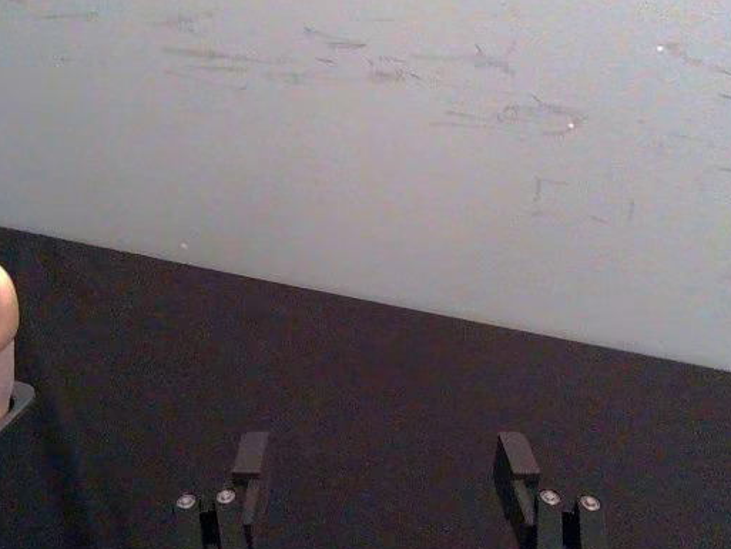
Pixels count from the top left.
[INFO] distance camera to point x=154, y=62: 37.6 cm
[INFO] closest between point x=79, y=320 and point x=10, y=417: Point x=10, y=417
[INFO] point x=42, y=208 z-depth: 44.8 cm
[INFO] lens-to-point x=526, y=206 distance: 38.1 cm
[INFO] measured depth of point x=43, y=176: 43.3 cm
[INFO] distance camera to point x=90, y=444: 28.2 cm
[INFO] real distance point x=526, y=206 to point x=154, y=62: 27.0 cm
